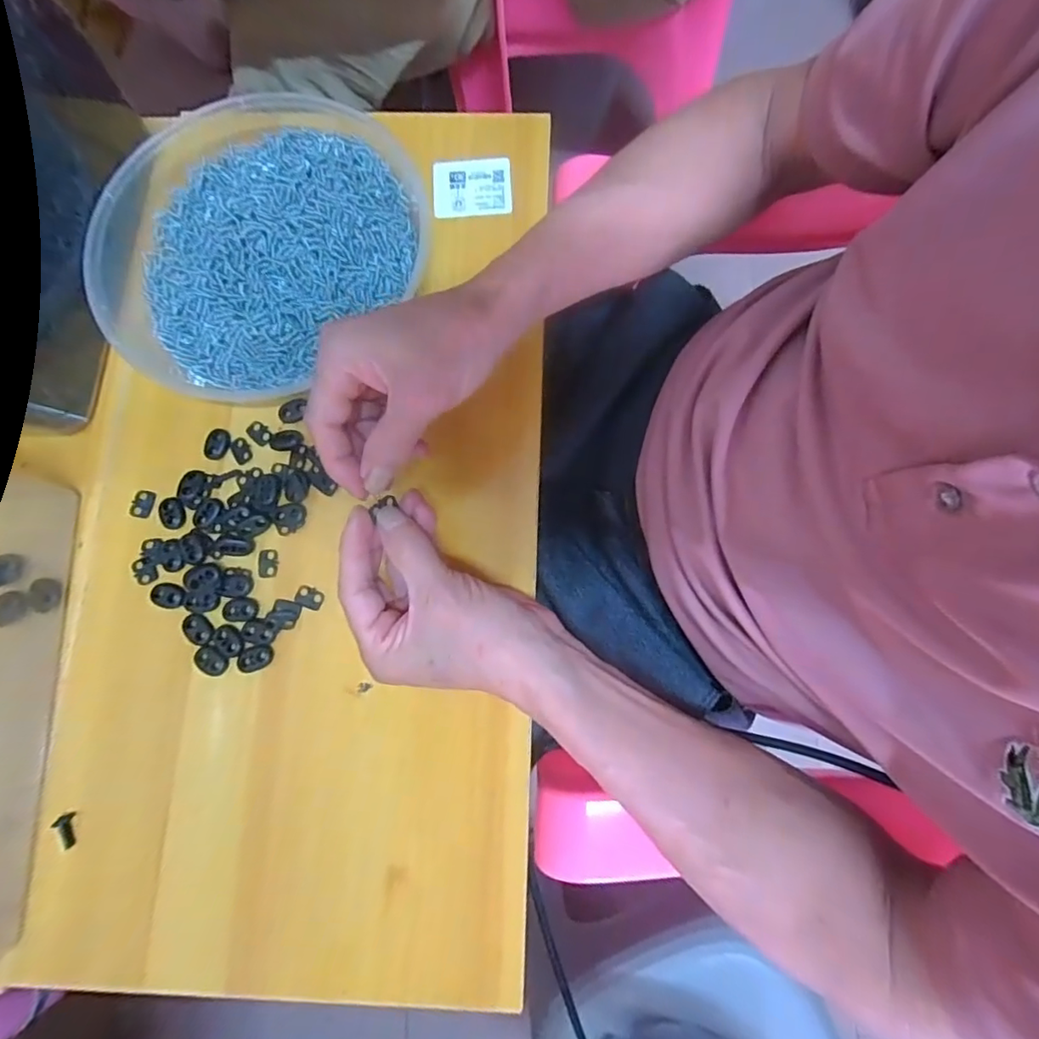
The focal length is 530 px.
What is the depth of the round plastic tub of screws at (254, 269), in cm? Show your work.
Opposite edges: (84, 245), (429, 245)
Actual span ≈ 24.5 cm
Apparent span = 429 - 84 = 345 px
Distance = focal length * actual span / apparent span = 530 * 24.5 / 345 = 37.6 cm
